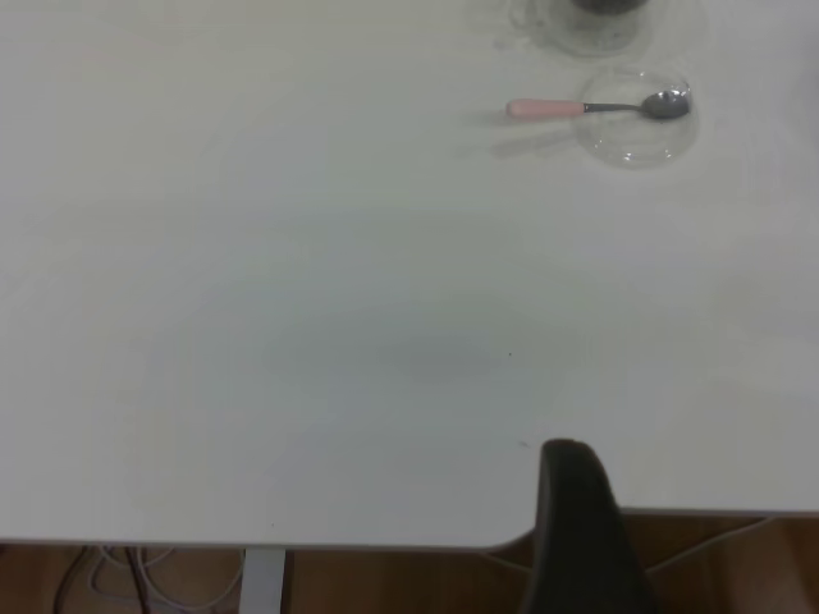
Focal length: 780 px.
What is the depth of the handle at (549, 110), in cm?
55.7
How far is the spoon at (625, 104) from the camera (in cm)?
56.1
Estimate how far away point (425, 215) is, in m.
0.54
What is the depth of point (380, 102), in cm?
57.9
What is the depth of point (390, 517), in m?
0.45
